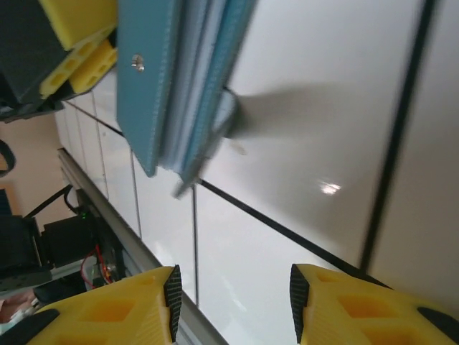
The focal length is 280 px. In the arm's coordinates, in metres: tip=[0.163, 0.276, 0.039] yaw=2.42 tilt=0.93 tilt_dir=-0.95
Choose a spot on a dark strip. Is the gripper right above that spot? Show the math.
Dark strip: pixel (402, 114)
Where the gripper would land: (294, 250)
Error right in the picture ~ 0.032 m
Error up in the picture ~ 0.054 m
Picture right, in the arm's axes = (cos(yaw), sin(yaw)) = (cos(2.42), sin(2.42)) = (-0.751, 0.661)
Picture up, in the arm's axes = (-sin(yaw), cos(yaw)) = (-0.661, -0.751)
Move = error right * picture right + error up * picture up = 0.032 * (-0.751, 0.661) + 0.054 * (-0.661, -0.751) = (-0.060, -0.019) m
Goal = tip + move = (0.163, 0.276) + (-0.060, -0.019) = (0.103, 0.257) m
Length of the move = sqrt((-0.060)**2 + (-0.019)**2) = 0.063 m
Lined up (within 0.02 m)? 0.063 >= 0.02, so no
